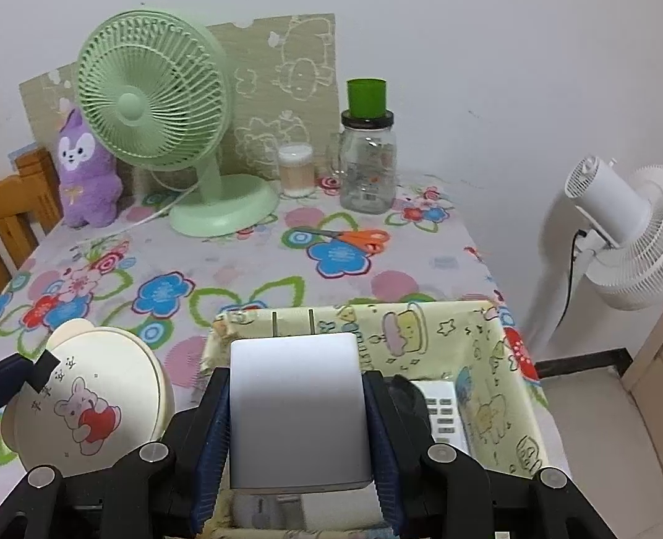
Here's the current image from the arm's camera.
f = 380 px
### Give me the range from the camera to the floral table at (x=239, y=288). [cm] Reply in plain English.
Maybe 42.3cm.

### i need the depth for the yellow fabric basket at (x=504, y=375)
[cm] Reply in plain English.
About 21.3cm.

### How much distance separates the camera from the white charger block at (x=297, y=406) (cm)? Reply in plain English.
Approximately 9.9cm.

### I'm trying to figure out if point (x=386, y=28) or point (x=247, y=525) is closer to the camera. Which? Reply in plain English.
The nearer one is point (x=247, y=525).

